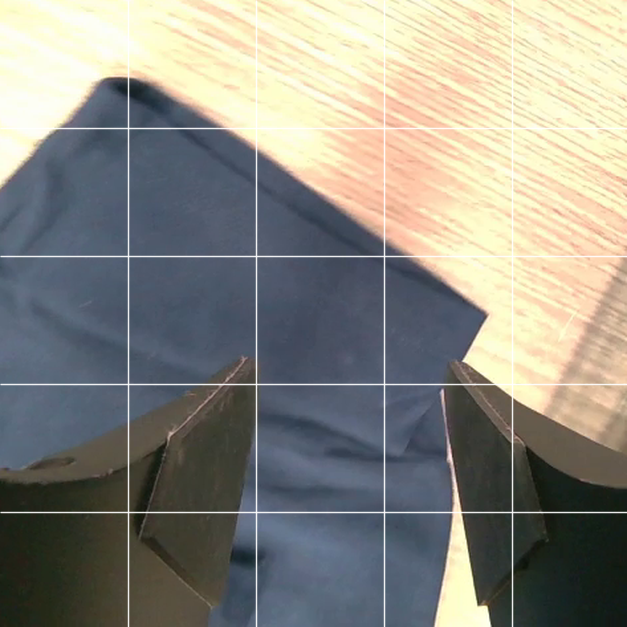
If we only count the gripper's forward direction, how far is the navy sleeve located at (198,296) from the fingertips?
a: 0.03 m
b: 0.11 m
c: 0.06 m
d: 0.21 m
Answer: c
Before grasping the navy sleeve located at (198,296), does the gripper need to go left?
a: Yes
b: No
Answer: a
